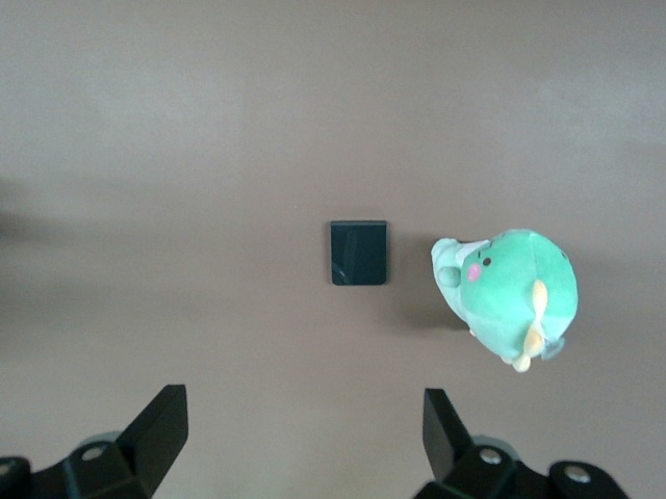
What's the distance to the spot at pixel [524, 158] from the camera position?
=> approx. 49.5 centimetres
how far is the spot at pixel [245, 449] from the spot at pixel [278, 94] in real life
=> approx. 51.2 centimetres
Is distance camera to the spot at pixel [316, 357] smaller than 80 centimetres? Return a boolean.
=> true
